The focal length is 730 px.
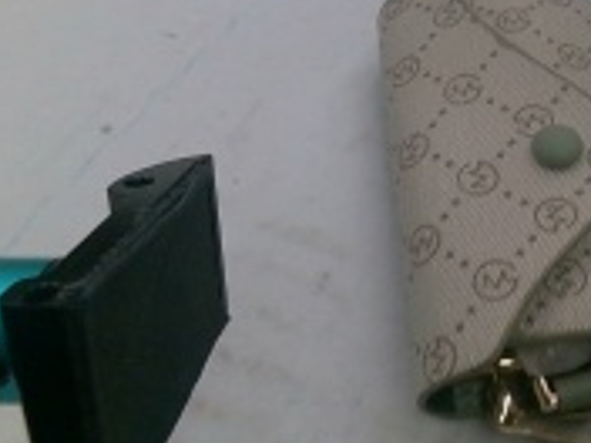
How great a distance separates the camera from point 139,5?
23.0cm

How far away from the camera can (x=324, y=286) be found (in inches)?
6.59

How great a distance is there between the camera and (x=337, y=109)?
0.651 ft

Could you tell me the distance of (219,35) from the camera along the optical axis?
0.219 m

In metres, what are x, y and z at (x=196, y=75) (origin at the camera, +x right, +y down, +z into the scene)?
(-0.027, -0.041, 0.210)

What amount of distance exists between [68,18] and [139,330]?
0.171 m

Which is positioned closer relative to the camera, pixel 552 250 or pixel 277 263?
pixel 552 250

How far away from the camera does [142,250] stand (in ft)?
0.269

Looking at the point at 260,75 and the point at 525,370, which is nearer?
the point at 525,370

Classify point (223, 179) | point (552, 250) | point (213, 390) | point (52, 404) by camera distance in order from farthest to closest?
point (223, 179) → point (213, 390) → point (552, 250) → point (52, 404)

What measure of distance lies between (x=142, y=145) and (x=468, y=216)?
93 mm

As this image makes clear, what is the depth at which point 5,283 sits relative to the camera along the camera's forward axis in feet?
0.273

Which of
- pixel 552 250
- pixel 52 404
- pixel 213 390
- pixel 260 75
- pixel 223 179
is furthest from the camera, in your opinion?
pixel 260 75

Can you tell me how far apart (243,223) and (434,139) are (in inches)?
2.04

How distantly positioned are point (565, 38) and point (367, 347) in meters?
0.089

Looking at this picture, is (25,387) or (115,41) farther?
(115,41)

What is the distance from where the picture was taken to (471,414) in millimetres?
145

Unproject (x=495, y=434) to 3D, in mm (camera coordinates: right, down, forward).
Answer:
(40, 43, 144)

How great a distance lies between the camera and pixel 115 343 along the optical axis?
7.6 cm

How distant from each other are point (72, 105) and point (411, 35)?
0.093m

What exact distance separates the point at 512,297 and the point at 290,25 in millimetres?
123

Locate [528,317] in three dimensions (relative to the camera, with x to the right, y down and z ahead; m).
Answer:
(0.043, 0.018, 0.131)

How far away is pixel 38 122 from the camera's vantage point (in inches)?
8.06
